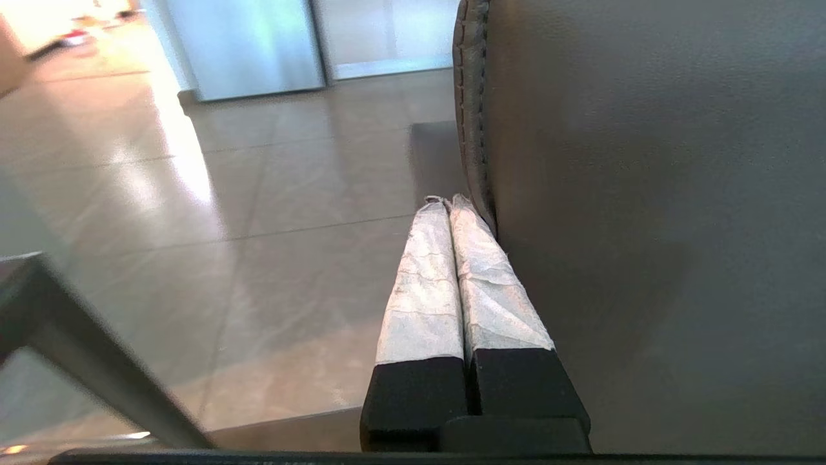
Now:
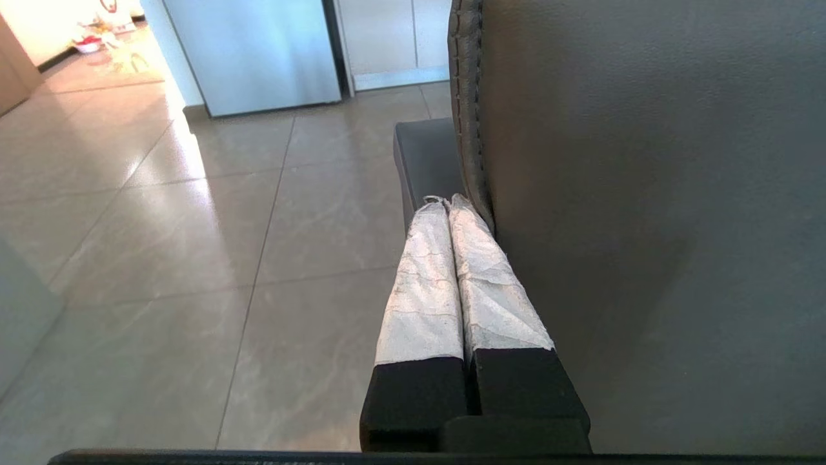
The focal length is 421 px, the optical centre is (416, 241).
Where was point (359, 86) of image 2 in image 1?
[339, 75]
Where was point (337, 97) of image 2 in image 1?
[318, 84]
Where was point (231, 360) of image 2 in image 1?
[226, 293]
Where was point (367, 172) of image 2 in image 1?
[345, 147]
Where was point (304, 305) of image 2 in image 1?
[290, 252]
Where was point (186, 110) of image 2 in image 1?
[179, 94]
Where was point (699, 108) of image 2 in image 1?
moved
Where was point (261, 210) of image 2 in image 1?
[250, 179]
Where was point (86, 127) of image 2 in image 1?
[80, 111]
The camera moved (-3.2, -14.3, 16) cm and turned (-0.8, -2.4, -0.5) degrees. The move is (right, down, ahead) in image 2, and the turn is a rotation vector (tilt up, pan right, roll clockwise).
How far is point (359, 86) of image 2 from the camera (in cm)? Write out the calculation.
Same point in image 1: (339, 75)
Lens distortion: small
Without the rotation = (339, 75) rotated by (0.8, 2.4, 0.5) degrees = (358, 69)
Disparity in y = 69 - 86 = -17 px
Pixels from centre = 69 - 241 = -172 px
Depth = (focal length * move down - pixels from centre * move ahead) / disparity = (421 * (-14.3) - (-172) * 16) / (-17) = (-6020.3 - (-2752)) / (-17) = -3268.3 / (-17) = 192.3 cm
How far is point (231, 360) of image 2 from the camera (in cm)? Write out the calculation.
Same point in image 1: (226, 293)
Lens distortion: small
Without the rotation = (226, 293) rotated by (0.8, 2.4, 0.5) degrees = (247, 285)
Disparity in y = 285 - 360 = -75 px
Pixels from centre = 285 - 241 = 44 px
Depth = (focal length * move down - pixels from centre * move ahead) / disparity = (421 * (-14.3) - 44 * 16) / (-75) = (-6020.3 - 704) / (-75) = -6724.3 / (-75) = 89.7 cm
